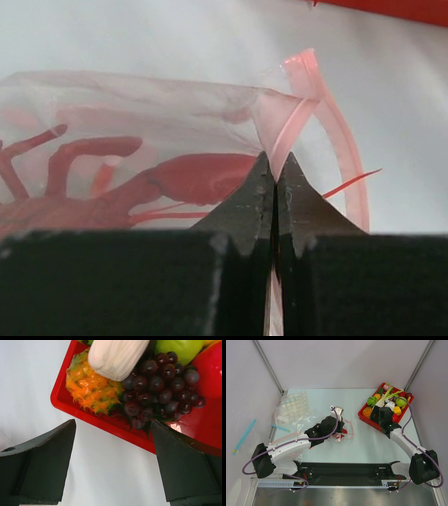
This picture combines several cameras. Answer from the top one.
Prompt: Is the red crayfish at pixel (x=125, y=187) leftward or rightward of the gripper? Tell me briefly.
Response: In this image, the red crayfish at pixel (x=125, y=187) sits on the gripper's left.

Prompt: Teleop check — nudging the hand 3.5cm forward, would it still be short of the red crayfish at pixel (x=125, y=187)?
Response: Yes.

